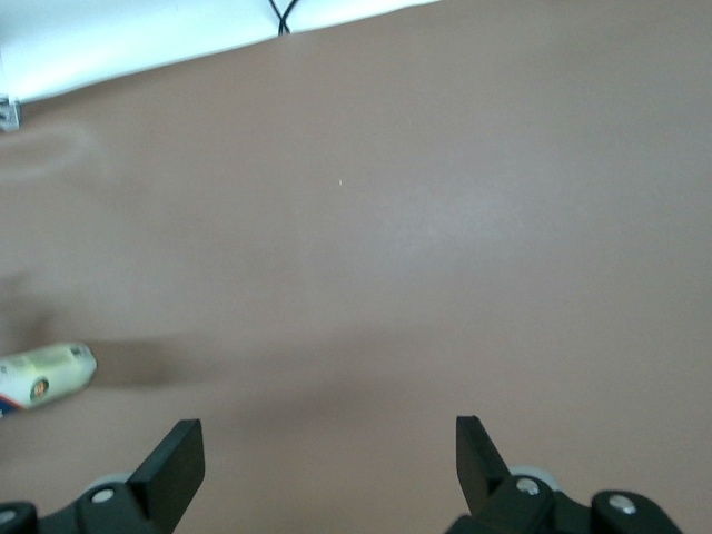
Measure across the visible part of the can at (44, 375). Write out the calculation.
True size ≈ 7.6 cm
Edge pixels: (38, 348), (51, 401)
Size in pixels = √((51 − 38)² + (401 − 348)²) = 55 px
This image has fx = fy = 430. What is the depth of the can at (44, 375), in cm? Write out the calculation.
Distance = focal length × true size / size in pixels = 430 × 7.6 / 55 = 59.4 cm
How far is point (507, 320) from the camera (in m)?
0.624
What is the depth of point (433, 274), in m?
0.633
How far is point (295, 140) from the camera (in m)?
0.649
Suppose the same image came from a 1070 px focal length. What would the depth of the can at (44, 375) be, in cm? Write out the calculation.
Distance = focal length × true size / size in pixels = 1070 × 7.6 / 55 = 147.9 cm
